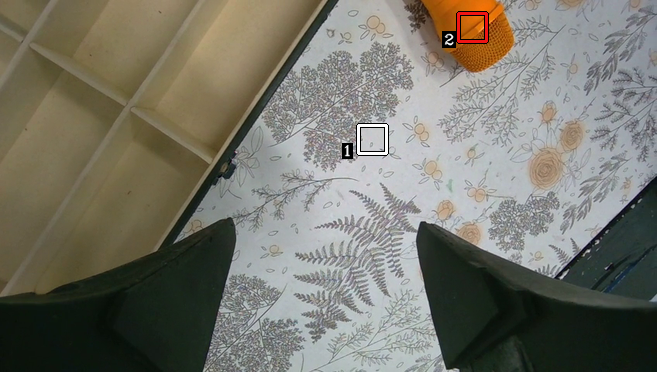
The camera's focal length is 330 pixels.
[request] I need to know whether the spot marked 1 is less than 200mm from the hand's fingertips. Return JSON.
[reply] {"estimate": true}
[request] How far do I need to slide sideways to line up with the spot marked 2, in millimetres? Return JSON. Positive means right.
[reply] {"right_mm": 106}
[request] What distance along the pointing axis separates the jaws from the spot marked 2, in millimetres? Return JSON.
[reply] {"estimate_mm": 163}
